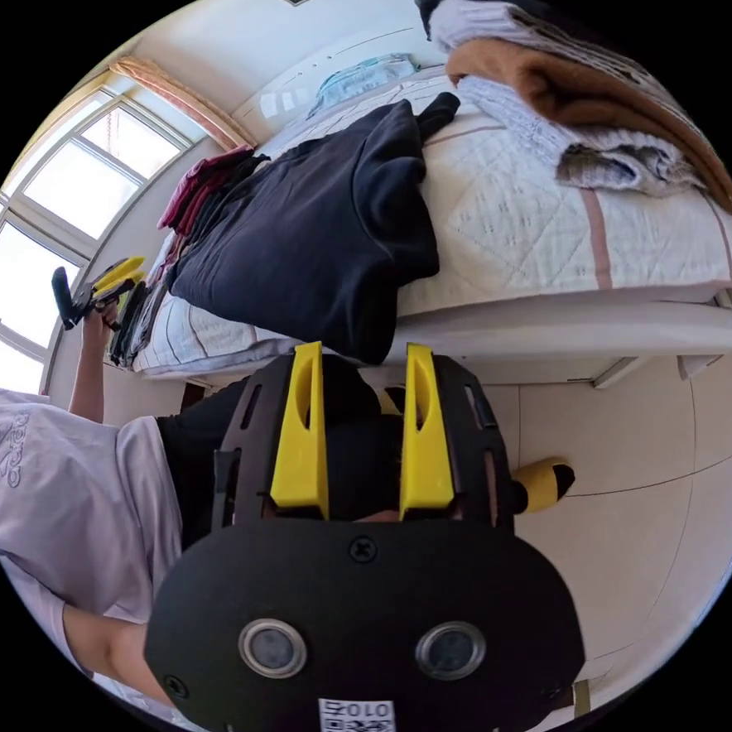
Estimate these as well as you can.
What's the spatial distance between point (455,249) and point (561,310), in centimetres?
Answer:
13.7
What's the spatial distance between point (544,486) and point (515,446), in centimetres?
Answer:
17.2
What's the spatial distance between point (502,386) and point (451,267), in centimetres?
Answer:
66.9
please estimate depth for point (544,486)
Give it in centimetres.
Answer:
46.8
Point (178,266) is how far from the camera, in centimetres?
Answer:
45.3
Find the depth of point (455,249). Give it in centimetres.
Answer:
17.8
